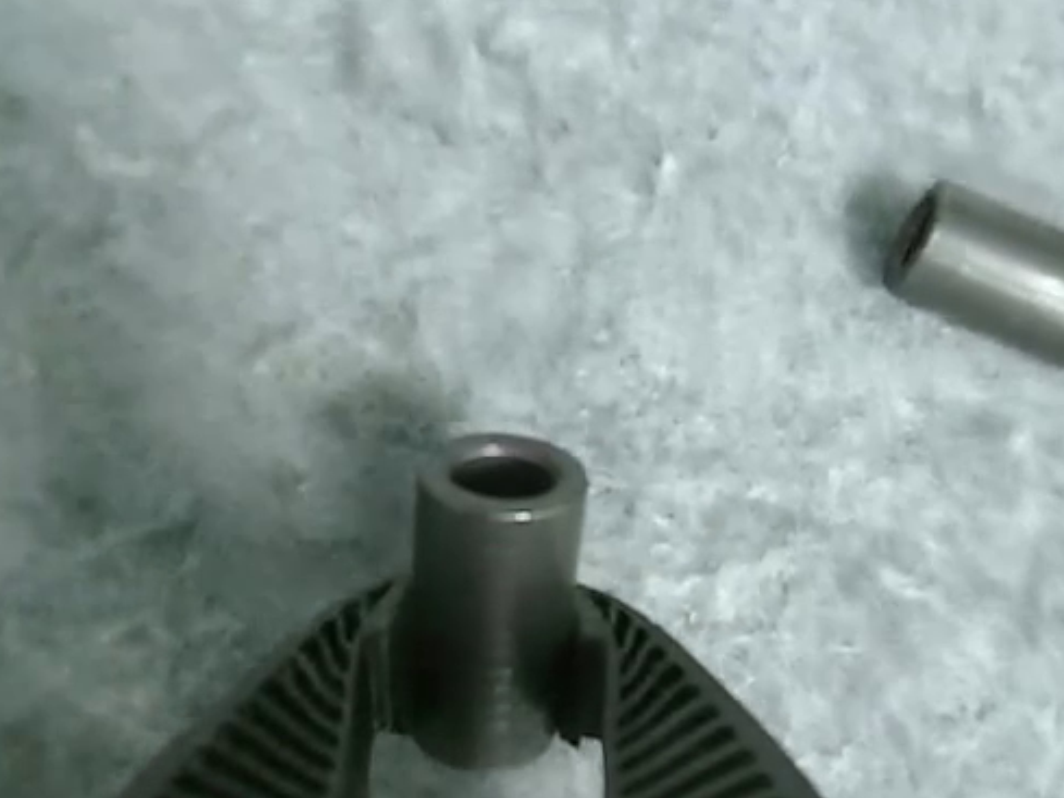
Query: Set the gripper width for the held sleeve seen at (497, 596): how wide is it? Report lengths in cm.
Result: 1.8 cm.
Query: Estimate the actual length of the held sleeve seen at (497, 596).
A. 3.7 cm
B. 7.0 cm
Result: A
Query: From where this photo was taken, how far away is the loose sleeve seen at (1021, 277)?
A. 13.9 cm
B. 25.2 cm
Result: A
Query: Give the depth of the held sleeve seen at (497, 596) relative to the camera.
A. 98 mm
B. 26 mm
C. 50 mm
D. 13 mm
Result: A
